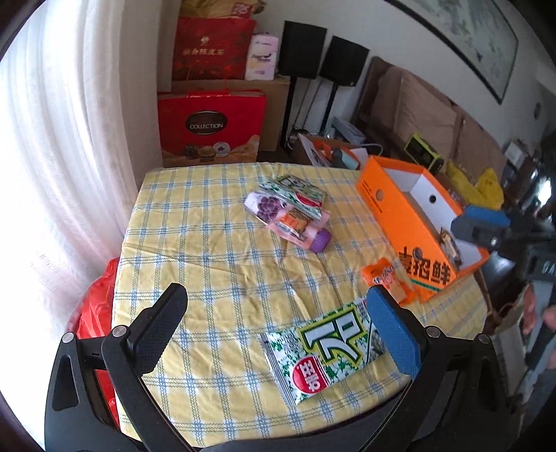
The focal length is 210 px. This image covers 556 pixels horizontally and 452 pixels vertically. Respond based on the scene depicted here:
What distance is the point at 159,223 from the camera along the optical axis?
0.260 metres

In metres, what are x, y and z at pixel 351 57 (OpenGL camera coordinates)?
(0.308, 0.689, -0.646)

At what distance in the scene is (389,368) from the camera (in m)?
0.174

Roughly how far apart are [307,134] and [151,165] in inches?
30.20

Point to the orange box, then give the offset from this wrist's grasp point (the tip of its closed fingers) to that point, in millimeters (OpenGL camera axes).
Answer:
[410,223], offset (189, 37, -130)

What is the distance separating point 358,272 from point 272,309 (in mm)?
126

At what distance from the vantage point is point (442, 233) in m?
0.334

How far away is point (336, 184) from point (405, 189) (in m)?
0.177

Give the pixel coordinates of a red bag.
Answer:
(97, 306)

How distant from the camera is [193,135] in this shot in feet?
1.748

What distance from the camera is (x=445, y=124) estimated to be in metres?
0.825

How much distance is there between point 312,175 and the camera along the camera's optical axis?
1.266ft

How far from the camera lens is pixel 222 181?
33.0 cm

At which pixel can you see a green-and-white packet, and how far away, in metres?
(323, 351), 0.175 metres

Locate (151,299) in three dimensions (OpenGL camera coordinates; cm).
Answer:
(-13.3, -8.0, -19.1)

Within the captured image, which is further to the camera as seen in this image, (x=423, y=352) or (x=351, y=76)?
(x=351, y=76)

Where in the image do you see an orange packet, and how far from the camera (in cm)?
[386,278], 24.8 cm

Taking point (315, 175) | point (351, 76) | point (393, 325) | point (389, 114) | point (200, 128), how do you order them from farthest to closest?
point (389, 114)
point (351, 76)
point (200, 128)
point (315, 175)
point (393, 325)

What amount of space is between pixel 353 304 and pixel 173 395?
0.206 meters

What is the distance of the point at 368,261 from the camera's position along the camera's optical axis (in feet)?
0.903

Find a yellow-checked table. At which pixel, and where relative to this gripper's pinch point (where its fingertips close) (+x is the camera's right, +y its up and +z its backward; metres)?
(215, 243), offset (-0.073, 0.011, -0.124)

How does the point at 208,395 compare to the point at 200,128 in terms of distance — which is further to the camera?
the point at 200,128
